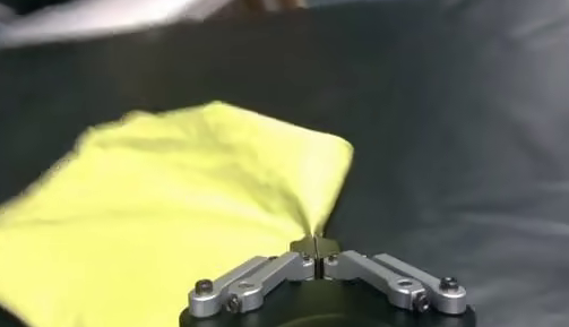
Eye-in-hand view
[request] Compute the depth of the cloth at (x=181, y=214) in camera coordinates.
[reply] 28.5 centimeters
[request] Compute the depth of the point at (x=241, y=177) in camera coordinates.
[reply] 28.9 centimeters
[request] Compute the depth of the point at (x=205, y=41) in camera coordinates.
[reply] 60.1 centimeters
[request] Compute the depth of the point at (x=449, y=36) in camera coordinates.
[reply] 38.3 centimeters
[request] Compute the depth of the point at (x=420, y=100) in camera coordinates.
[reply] 32.1 centimeters
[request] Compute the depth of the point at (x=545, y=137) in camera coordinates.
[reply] 24.8 centimeters
